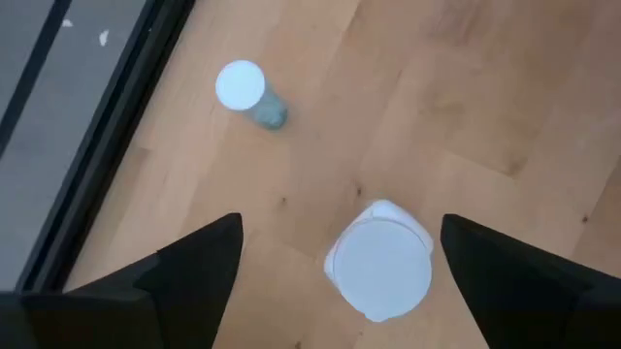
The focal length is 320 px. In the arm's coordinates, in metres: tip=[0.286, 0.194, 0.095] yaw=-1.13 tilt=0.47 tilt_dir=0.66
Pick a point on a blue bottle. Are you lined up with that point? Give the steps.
Blue bottle: at (246, 91)
Where the gripper would land: (343, 229)
Offset right in the picture: about -0.048 m
Offset up in the picture: about 0.068 m
Picture right, in the arm's axes = (cos(yaw), sin(yaw)) = (cos(-1.13), sin(-1.13)) = (0.427, -0.904)
Picture up, in the arm's axes = (-sin(yaw), cos(yaw)) = (0.904, 0.427)
Move = offset right * picture right + offset up * picture up = -0.048 * (0.427, -0.904) + 0.068 * (0.904, 0.427) = (0.041, 0.072) m
Goal = tip + move = (0.286, 0.194) + (0.041, 0.072) = (0.327, 0.266) m
Distance to move = sqrt(0.041^2 + 0.072^2) = 0.083 m
Lined up (within 0.02 m)? 0.083 >= 0.02, so no
